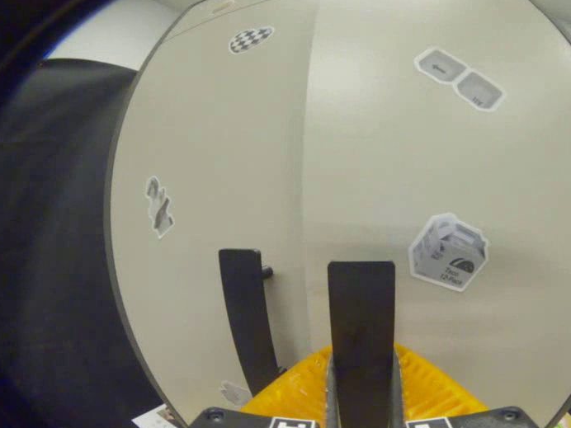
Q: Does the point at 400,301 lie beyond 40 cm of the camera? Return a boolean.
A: False
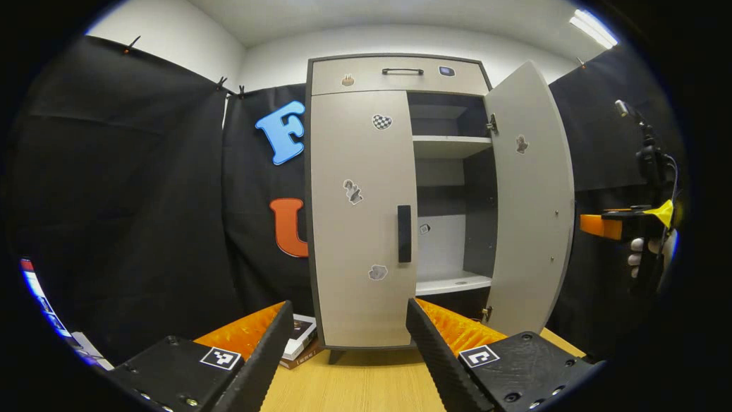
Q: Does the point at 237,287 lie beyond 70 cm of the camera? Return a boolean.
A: True
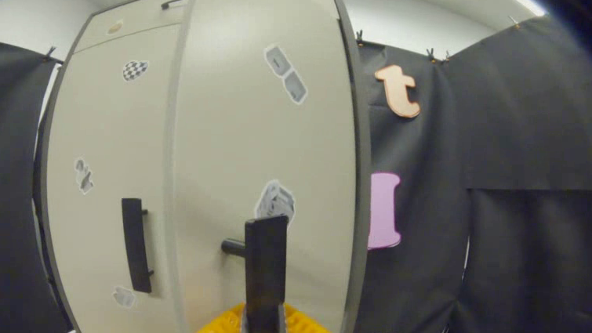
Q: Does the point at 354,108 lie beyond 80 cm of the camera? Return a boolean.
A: False
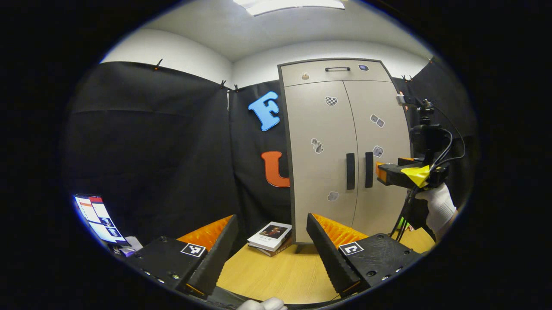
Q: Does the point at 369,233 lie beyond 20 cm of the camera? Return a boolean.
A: True
